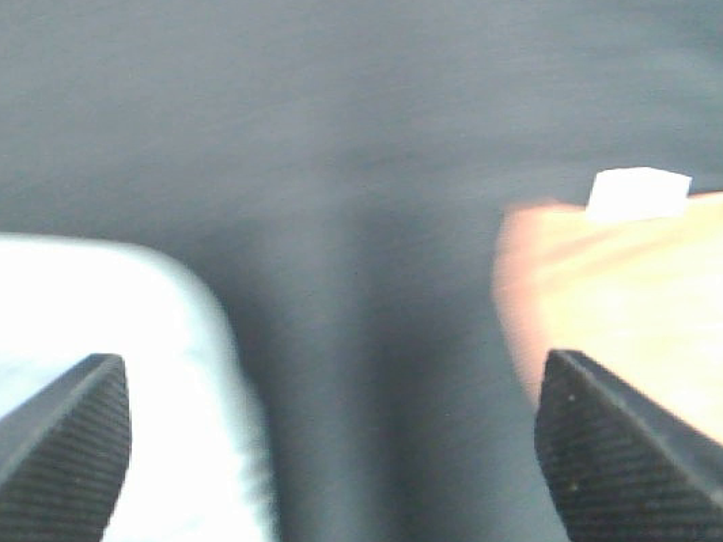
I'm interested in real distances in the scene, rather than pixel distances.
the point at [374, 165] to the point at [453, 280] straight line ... 9 cm.
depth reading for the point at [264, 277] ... 39 cm.
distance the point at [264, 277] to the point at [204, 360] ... 6 cm.
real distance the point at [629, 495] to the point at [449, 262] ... 32 cm.
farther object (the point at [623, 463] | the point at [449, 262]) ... The point at [449, 262].
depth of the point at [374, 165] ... 42 cm.
